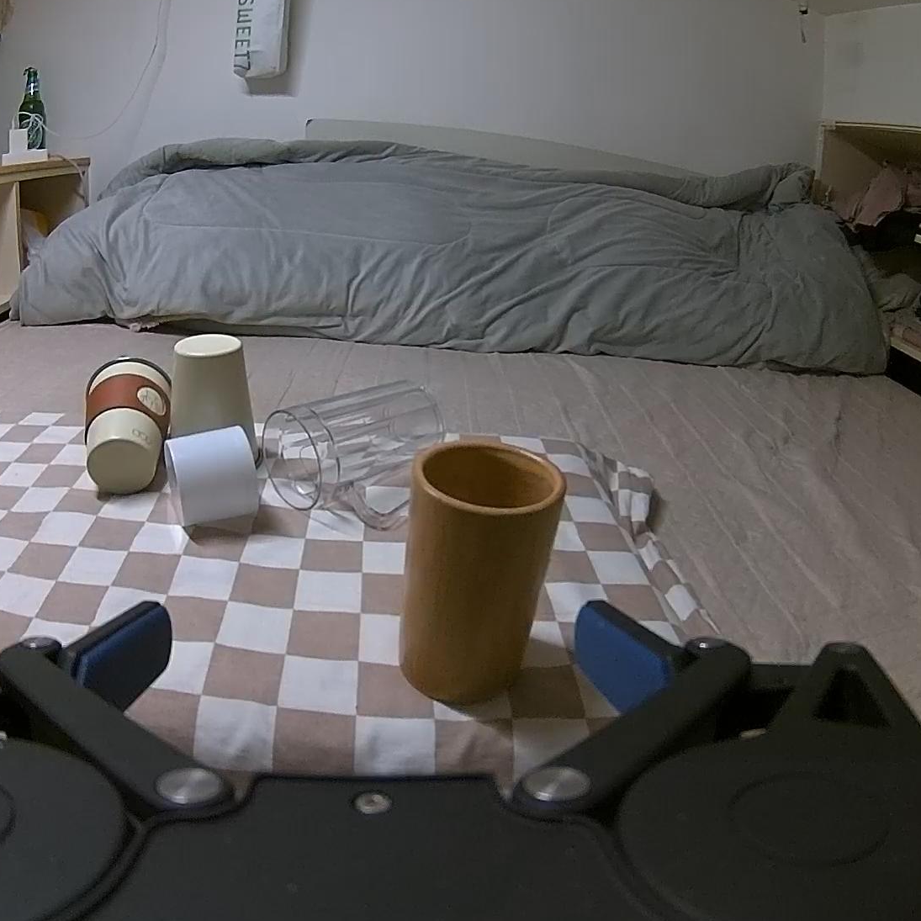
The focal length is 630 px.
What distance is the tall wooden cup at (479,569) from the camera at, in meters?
approximately 0.265 m
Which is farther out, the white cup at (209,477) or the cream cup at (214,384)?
the cream cup
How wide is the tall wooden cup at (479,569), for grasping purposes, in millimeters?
approximately 64 mm
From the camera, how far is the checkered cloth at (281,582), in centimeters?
approximately 38.3 cm
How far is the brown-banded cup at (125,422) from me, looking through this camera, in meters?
approximately 0.453 m
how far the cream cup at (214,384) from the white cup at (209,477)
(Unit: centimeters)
approximately 9.5 cm
